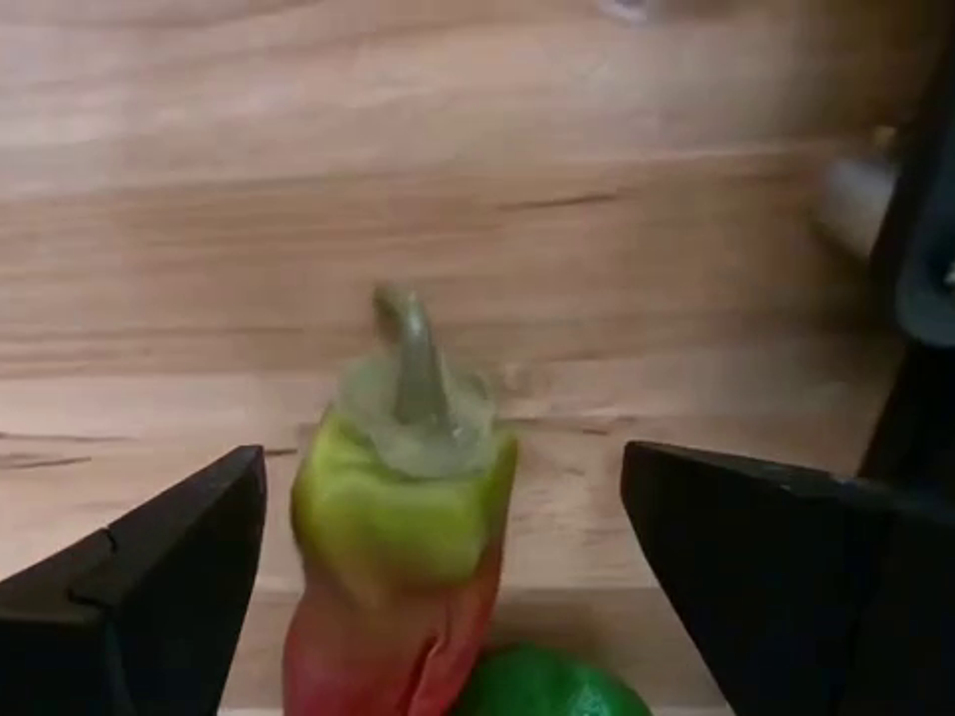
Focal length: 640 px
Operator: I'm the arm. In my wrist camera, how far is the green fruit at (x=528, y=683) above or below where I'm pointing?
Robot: down by 0.053 m
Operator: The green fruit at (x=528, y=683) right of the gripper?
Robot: yep
